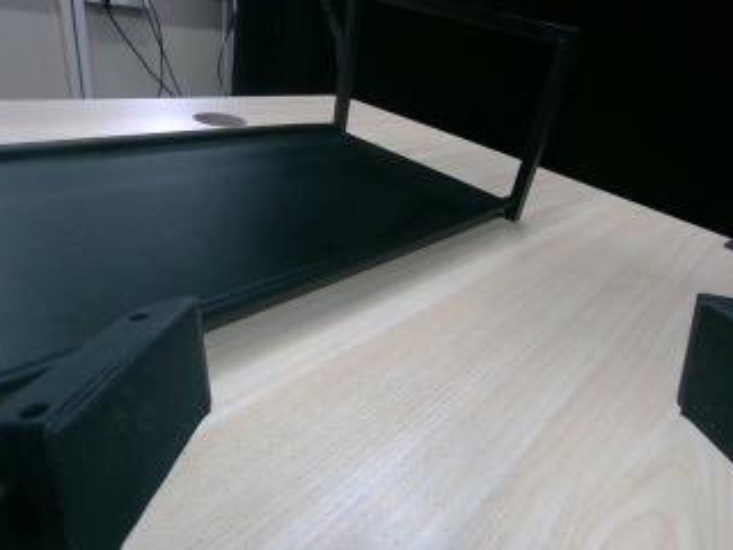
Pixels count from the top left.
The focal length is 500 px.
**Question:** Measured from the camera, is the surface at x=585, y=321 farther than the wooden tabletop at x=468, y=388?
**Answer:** Yes

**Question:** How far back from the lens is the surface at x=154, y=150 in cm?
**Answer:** 40.1

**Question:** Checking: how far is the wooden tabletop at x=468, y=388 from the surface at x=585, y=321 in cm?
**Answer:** 11.2

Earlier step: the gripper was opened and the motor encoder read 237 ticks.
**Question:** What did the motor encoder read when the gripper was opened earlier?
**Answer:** The motor encoder read 237 ticks.

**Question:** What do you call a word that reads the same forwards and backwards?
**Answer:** A word that reads the same in both directions is called a palindrome.

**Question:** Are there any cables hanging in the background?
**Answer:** Yes, some dark cables hang near the wall at the upper left.

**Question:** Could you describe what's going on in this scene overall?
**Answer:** A flat black tray-like platform with an upright rectangular frame at its end rests on a light wood-look table. Two dark gripper fingers reach in from the lower left and right edges, with nothing held between them. Behind the table there is a dark area, plus a pale wall with some hanging cables.

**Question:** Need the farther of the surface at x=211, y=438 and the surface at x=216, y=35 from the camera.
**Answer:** surface at x=216, y=35

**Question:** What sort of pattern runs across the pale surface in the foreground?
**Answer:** It has a fine, streaky wood-grain pattern.

